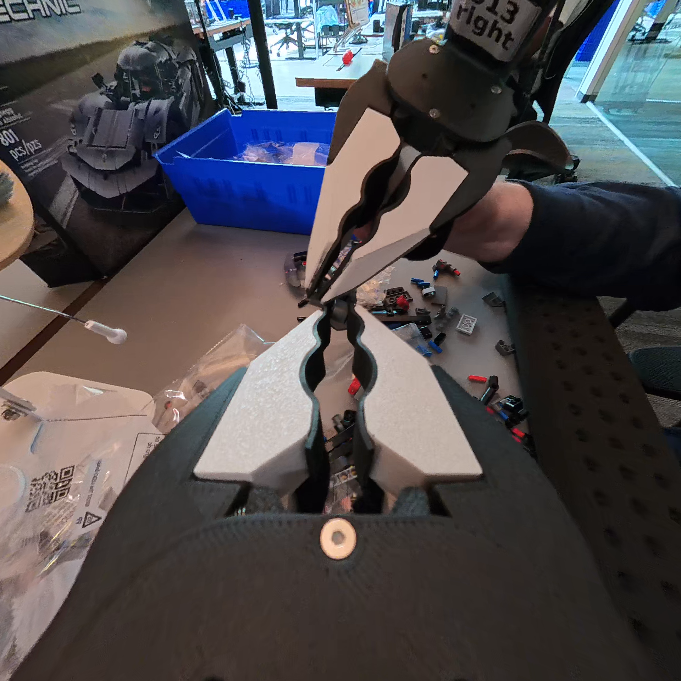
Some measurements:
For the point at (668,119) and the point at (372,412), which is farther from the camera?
the point at (668,119)
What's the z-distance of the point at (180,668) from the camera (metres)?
approximately 0.037 metres
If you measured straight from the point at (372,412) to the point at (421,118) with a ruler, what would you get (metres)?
approximately 0.158 metres
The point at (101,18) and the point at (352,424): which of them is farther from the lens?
the point at (101,18)
